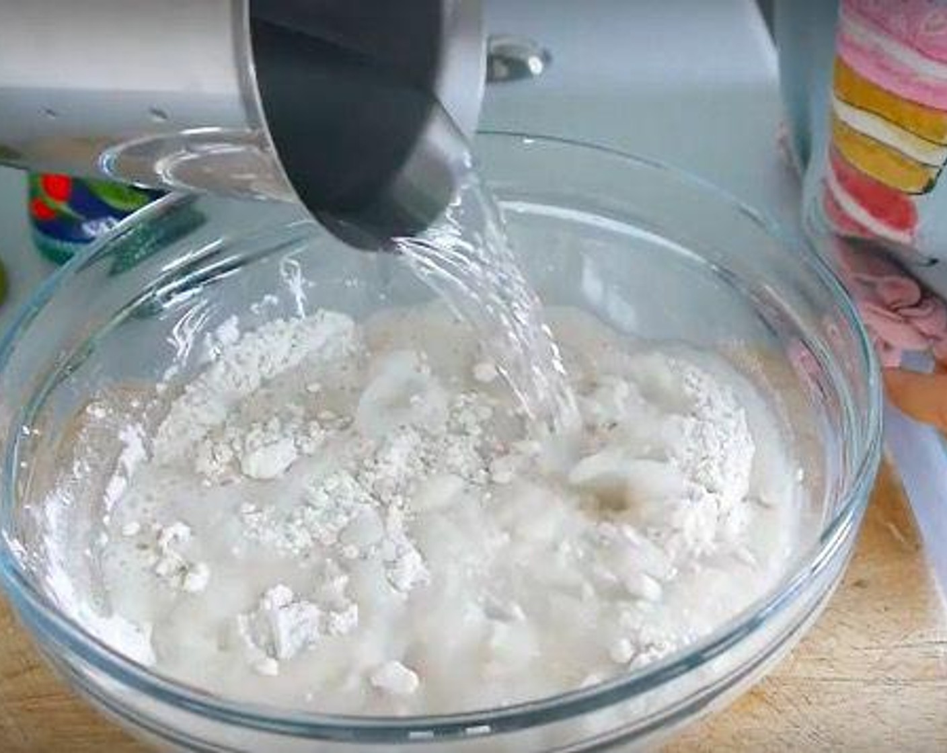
**Question:** Is distance camera to the dough mixture at pixel column 436, row 516 smaller than 2000 millimetres?
**Answer:** Yes

**Question:** Give me the depth of the spot at column 618, row 519.
**Answer:** Somewhere near 732 millimetres.

**Question:** Which has the larger distance to the camera, the spot at column 177, row 78 or the spot at column 915, row 581?
**Answer:** The spot at column 915, row 581, I'd say.

